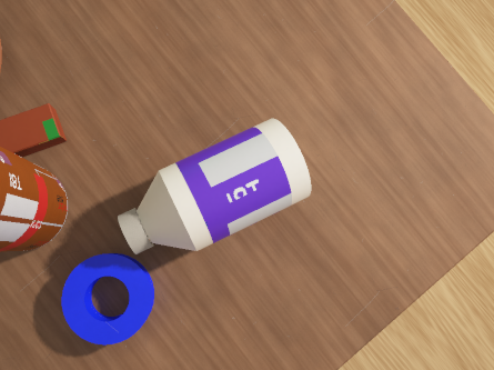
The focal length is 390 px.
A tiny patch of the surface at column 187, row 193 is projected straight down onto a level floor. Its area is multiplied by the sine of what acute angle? approx. 82°
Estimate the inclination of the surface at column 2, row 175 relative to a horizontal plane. approx. 90°
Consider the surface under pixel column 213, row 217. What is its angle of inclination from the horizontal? approx. 31°
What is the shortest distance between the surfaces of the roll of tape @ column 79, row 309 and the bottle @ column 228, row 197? approx. 1 centimetre
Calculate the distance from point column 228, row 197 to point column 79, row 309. approx. 14 centimetres
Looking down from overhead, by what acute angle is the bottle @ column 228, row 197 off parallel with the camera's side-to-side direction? approx. 26°
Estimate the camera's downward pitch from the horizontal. approx. 78°
